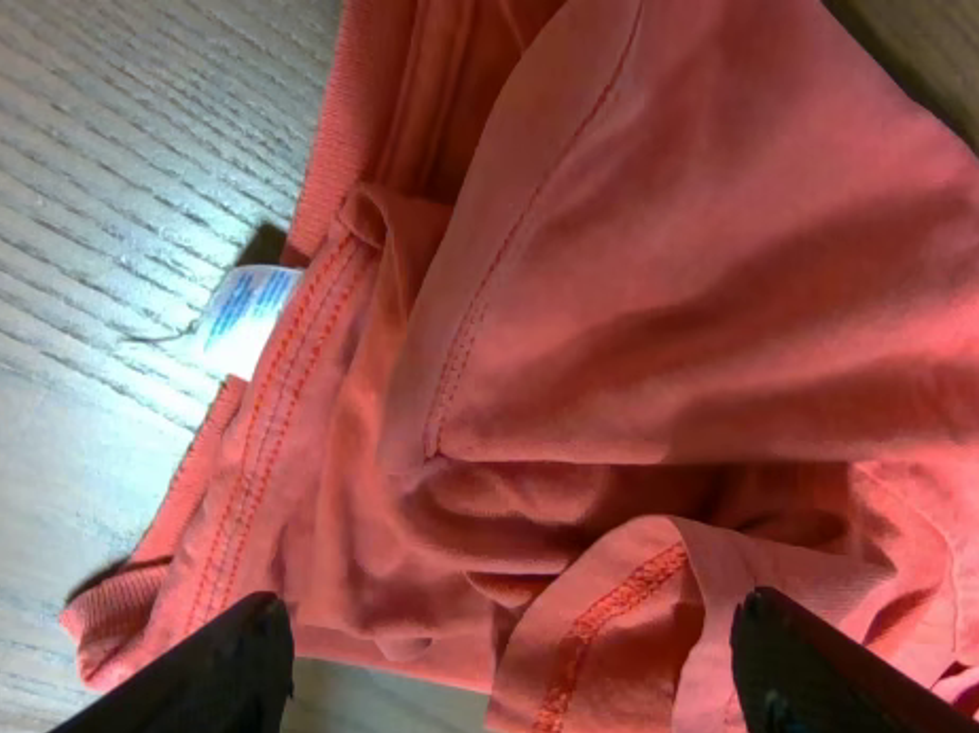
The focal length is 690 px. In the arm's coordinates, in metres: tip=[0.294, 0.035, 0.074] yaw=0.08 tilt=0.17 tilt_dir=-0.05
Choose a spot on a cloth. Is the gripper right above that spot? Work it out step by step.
Cloth: at (700, 352)
Going straight down, the gripper lands at: (468, 440)
Offset right in the image: about 0.049 m
Offset up in the image: about 0.014 m
Image right, in the arm's axes = (cos(yaw), sin(yaw)) = (cos(0.08), sin(0.08)) = (0.997, 0.080)
Image up, in the arm's axes = (-sin(yaw), cos(yaw)) = (-0.080, 0.997)
Move = offset right * image right + offset up * image up = 0.049 * (0.997, 0.080) + 0.014 * (-0.080, 0.997) = (0.048, 0.018) m
New position = tip + move = (0.294, 0.035) + (0.048, 0.018) = (0.342, 0.053) m
Distance to move = sqrt(0.048^2 + 0.018^2) = 0.051 m
Lined up (within 0.02 m)? 0.051 >= 0.02, so no
